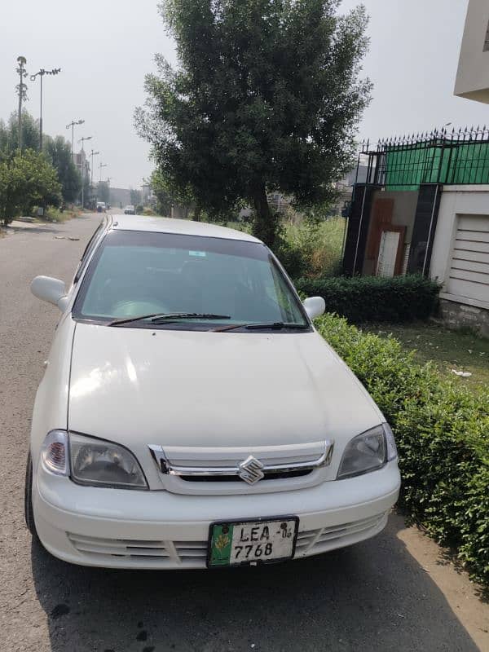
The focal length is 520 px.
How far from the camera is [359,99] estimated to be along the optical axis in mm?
13109

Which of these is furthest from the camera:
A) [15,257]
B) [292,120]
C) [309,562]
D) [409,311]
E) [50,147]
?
[50,147]

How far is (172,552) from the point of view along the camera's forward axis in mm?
2104

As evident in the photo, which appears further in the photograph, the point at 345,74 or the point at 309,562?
the point at 345,74

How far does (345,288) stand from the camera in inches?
357

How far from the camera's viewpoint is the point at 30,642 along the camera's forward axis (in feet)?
6.98

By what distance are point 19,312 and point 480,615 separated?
7.21 metres

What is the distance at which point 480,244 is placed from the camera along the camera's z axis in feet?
29.5

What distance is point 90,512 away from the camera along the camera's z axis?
2027 millimetres

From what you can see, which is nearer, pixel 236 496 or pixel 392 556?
pixel 236 496

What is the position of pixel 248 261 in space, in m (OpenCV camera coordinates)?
(0.03, -0.48, 3.87)

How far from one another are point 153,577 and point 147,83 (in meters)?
13.3

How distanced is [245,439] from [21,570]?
134 centimetres

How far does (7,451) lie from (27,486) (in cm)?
129

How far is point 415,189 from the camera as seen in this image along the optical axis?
1076 cm

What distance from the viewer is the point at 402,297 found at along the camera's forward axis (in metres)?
9.55

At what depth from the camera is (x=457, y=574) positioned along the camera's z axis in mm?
2863

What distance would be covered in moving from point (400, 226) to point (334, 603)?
9804 mm

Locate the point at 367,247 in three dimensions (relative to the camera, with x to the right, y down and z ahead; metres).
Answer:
(2.94, -1.87, 12.37)

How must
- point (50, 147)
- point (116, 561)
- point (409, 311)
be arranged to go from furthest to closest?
point (50, 147)
point (409, 311)
point (116, 561)

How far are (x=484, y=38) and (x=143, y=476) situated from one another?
42.4 ft

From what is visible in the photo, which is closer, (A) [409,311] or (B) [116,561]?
(B) [116,561]

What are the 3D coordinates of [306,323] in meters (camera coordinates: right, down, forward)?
(0.41, -0.02, 3.46)
